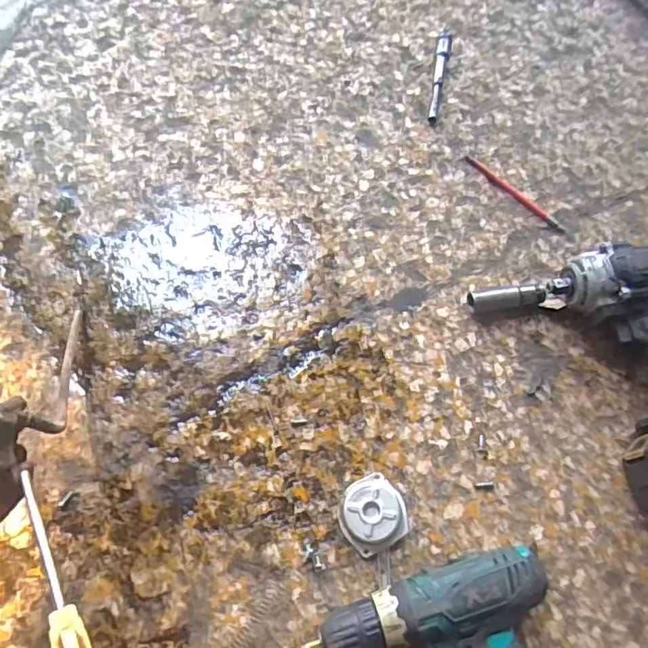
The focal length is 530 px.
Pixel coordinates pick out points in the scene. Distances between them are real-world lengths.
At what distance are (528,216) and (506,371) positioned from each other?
0.190 meters

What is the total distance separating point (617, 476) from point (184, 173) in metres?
0.567

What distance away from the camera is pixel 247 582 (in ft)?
1.561

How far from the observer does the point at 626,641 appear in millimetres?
456

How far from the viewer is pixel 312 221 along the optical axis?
2.004 ft

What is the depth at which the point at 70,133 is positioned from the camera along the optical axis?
657mm

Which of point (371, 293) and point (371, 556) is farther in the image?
point (371, 293)

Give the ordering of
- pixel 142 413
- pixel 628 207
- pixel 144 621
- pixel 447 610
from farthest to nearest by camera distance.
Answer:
pixel 628 207 > pixel 142 413 > pixel 144 621 > pixel 447 610

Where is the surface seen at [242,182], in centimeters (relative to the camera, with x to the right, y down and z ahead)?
(-9.7, -16.8, 63.3)

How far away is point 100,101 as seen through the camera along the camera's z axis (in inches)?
26.50

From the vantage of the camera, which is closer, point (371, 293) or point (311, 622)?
point (311, 622)

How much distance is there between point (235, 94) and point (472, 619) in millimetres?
630

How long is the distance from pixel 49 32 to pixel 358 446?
681mm

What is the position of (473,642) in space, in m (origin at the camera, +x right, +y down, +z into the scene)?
(0.118, 0.251, 0.421)

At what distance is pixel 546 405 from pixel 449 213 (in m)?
0.237

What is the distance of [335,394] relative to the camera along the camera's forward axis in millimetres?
539

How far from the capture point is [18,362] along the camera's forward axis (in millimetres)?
551

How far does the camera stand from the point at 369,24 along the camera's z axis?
72.3cm

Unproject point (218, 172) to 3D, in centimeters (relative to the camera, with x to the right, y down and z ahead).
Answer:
(-12.6, -18.1, 63.8)

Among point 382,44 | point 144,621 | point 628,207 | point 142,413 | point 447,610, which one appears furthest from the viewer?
point 382,44

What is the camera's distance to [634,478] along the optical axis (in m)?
0.489

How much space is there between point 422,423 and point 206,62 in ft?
1.757
